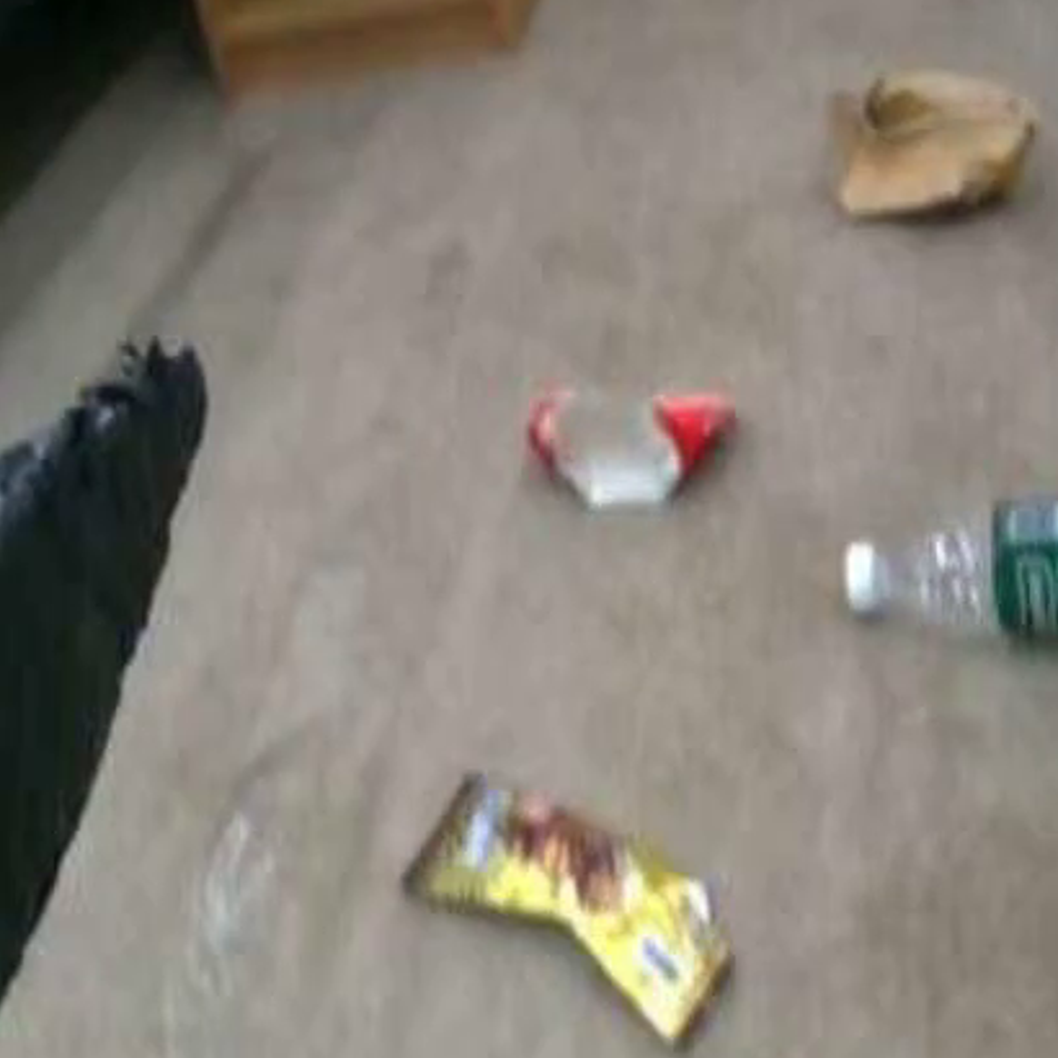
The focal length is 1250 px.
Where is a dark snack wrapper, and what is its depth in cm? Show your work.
Location: (574, 896)
Edge pixels: (440, 819), (721, 982)
Apparent span = √((721 − 440)² + (982 − 819)²) = 325 px
Actual span ≈ 19.4 cm
Depth = focal length × actual span / apparent span = 1250 × 19.4 / 325 = 74.6 cm
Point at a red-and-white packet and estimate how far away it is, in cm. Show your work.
Location: (633, 442)
Edge pixels: (532, 450), (718, 450)
Apparent span = 718 − 532 = 186 px
Actual span ≈ 14.3 cm
Depth = focal length × actual span / apparent span = 1250 × 14.3 / 186 = 96.1 cm
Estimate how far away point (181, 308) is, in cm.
129.0
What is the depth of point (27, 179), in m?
1.613
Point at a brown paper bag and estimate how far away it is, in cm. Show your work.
Location: (930, 143)
Edge pixels: (834, 144), (1030, 144)
Apparent span = 1030 − 834 = 196 px
Actual span ≈ 17.1 cm
Depth = focal length × actual span / apparent span = 1250 × 17.1 / 196 = 109.1 cm
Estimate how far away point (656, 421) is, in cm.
91.7
